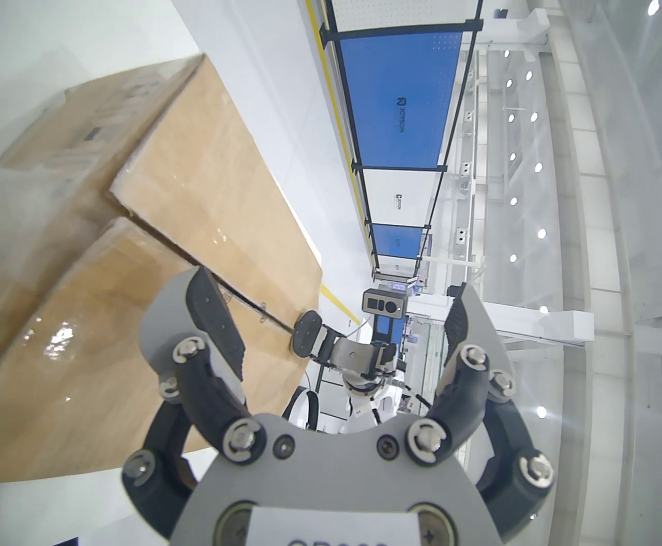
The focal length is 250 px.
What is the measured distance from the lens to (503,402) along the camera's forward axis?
0.244 ft

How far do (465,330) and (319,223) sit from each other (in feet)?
8.182

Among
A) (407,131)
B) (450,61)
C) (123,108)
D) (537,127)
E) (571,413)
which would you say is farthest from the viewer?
(537,127)

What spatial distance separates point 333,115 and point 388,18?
2.775 feet

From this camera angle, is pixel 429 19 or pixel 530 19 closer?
pixel 429 19

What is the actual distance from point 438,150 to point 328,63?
4.723ft

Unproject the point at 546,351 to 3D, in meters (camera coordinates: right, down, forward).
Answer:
(4.100, 1.534, 4.638)

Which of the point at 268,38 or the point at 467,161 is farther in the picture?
the point at 467,161

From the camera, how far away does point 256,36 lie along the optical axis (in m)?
1.214

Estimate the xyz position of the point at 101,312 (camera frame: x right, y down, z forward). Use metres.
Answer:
(-0.111, 0.019, 0.111)

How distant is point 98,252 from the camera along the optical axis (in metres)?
0.107

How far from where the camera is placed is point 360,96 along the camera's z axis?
2299mm

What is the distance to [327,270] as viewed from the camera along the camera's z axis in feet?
9.797

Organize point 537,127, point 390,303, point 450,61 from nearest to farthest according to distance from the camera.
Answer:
point 390,303
point 450,61
point 537,127

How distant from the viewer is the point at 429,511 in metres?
0.048

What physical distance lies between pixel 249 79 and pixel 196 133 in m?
1.460

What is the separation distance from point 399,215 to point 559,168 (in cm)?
365.4

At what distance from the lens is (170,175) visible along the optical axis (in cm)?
13.5

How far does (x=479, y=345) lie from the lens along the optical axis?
8.6 cm

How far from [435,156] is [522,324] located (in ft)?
12.485

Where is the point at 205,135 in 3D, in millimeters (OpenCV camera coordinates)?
(-85, -89, 155)

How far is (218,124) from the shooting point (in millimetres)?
163

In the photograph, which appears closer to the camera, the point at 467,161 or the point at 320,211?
the point at 320,211
